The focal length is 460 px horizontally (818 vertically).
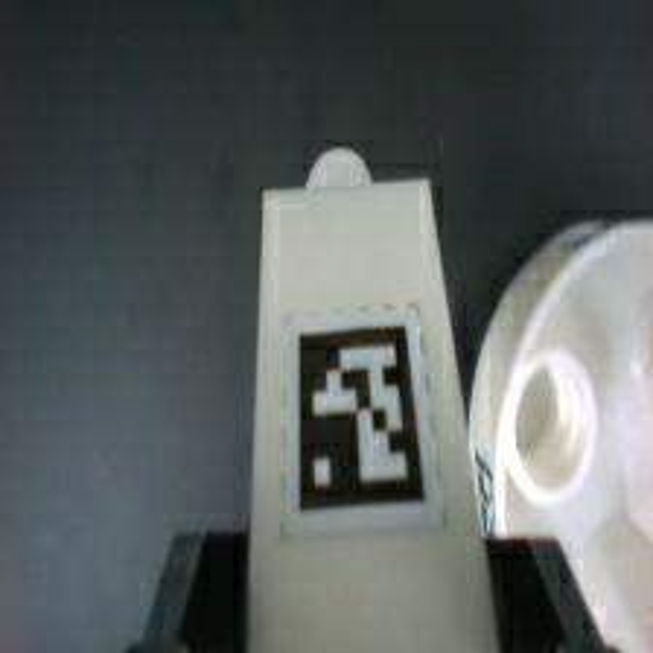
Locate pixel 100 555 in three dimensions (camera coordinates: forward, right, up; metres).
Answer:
(0.195, -0.097, -0.055)

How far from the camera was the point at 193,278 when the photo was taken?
188mm

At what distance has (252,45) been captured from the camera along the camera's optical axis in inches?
7.20

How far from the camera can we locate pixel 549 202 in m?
0.186

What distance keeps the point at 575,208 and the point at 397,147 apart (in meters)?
0.073

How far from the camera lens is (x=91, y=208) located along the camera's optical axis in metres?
0.186

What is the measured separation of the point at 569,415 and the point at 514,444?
2.5 cm

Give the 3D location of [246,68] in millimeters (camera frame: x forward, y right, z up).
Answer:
(183, -34, 57)

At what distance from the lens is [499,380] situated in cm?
16.4

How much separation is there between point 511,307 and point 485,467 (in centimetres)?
3.6

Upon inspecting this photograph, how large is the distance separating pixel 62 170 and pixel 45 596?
101 mm

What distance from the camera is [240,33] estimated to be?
0.183m

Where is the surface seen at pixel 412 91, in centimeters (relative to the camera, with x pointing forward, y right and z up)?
(18.4, 3.2, 5.2)

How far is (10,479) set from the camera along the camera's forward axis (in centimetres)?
19.4

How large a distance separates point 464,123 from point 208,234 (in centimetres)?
10.6

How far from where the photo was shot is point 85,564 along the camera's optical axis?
0.640 feet

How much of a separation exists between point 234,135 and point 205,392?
60mm

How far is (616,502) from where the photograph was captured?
0.580 feet
